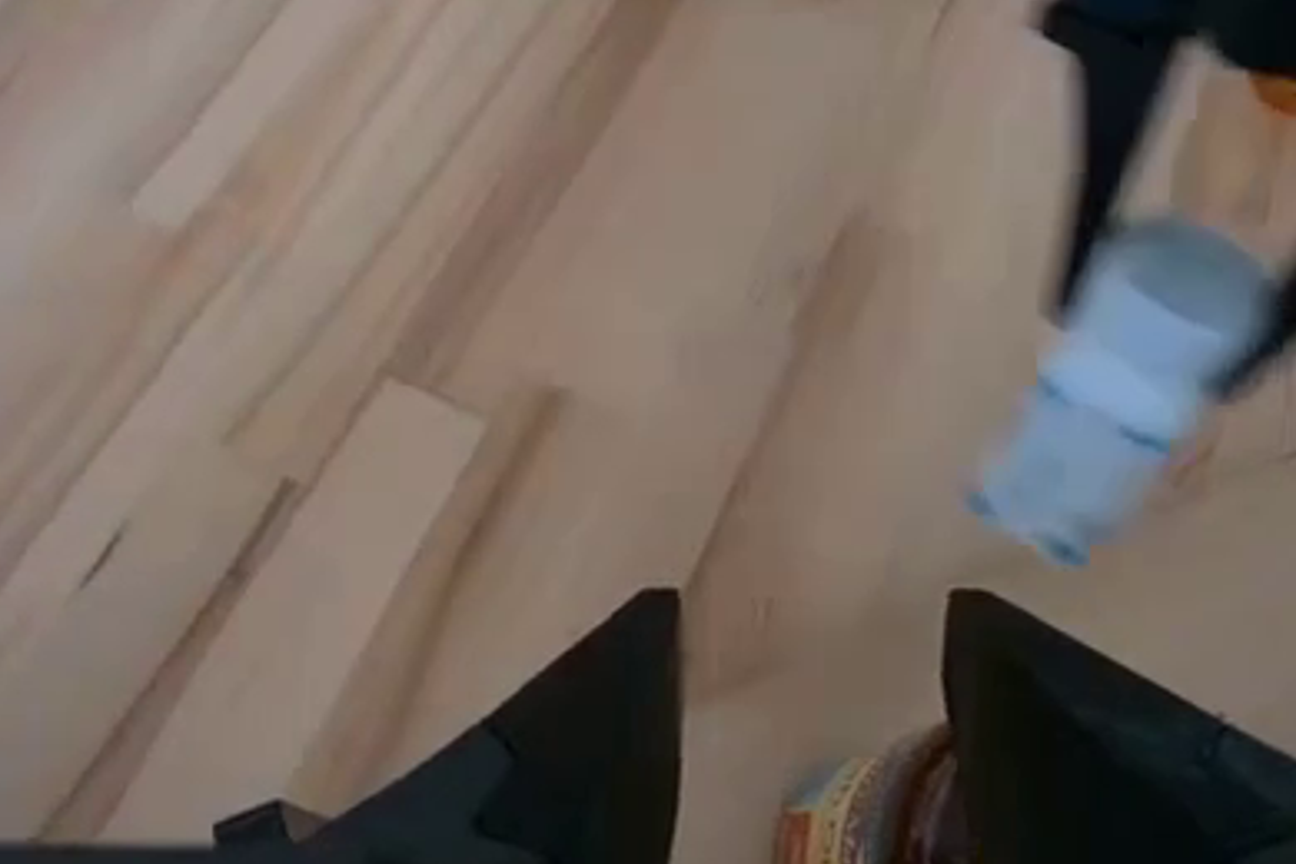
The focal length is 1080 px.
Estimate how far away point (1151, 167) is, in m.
0.515
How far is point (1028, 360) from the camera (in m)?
0.461
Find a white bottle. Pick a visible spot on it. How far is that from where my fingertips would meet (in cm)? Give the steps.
Where the fingertips would meet: pixel (824, 649), depth ≈ 11.0 cm
White bottle: pixel (1171, 307), depth ≈ 23.7 cm
Ahead = object depth − fingertip depth = 23.7 − 11.0 = 12.7 cm
Right of the fingertips ≈ 8.9 cm
Down from the fingertips ≈ -5.3 cm
Distance = √(ahead² + right² + down²) = √(12.7² + 8.9² + (-5.3)²) = 16.4 cm
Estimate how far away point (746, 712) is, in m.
0.338
